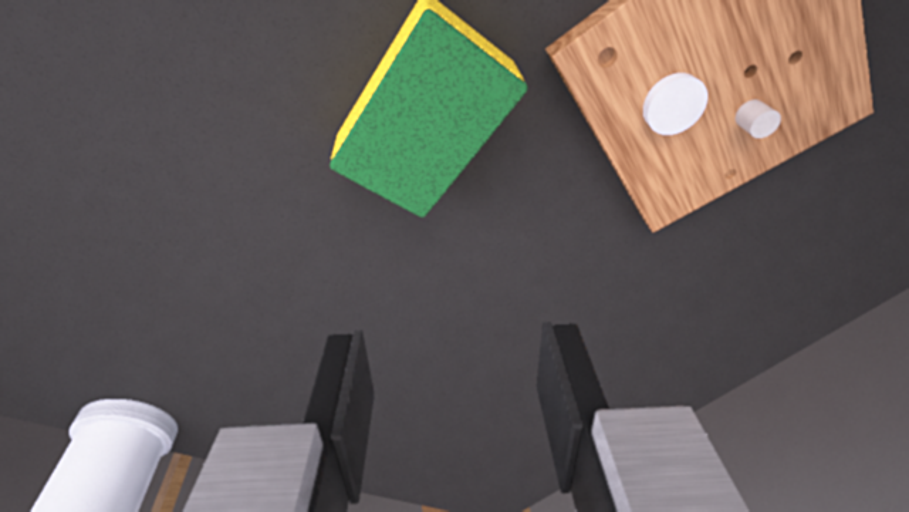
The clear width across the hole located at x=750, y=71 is 8 mm.
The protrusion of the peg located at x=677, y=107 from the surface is 7 mm.
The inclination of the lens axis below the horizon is 50 degrees.
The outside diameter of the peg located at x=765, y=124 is 17 mm.
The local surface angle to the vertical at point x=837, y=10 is 90 degrees.
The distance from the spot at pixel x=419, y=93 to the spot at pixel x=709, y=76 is 174 mm.
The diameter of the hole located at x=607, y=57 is 11 mm.
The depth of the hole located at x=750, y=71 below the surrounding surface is 7 mm.
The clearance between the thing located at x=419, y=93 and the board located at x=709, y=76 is 20 mm.
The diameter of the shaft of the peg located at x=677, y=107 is 35 mm.
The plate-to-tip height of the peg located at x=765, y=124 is 17 mm.
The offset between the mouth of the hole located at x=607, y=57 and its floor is 6 mm.
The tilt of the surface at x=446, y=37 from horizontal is 1 degree.
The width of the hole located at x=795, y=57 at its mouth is 8 mm.
